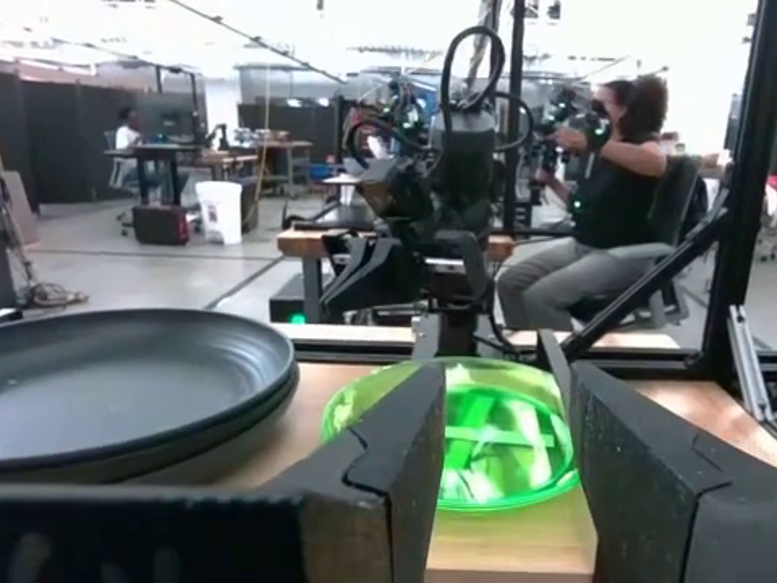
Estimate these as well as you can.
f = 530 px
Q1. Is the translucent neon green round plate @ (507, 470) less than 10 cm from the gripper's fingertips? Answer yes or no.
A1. no

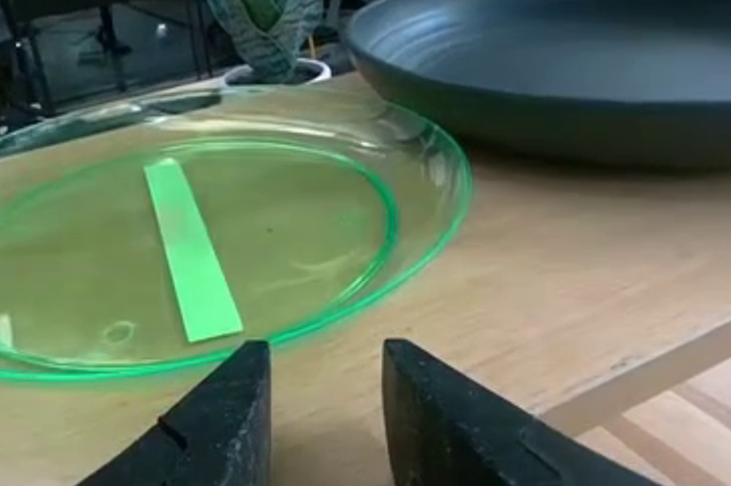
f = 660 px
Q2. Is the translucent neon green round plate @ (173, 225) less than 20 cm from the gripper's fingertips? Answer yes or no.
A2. yes

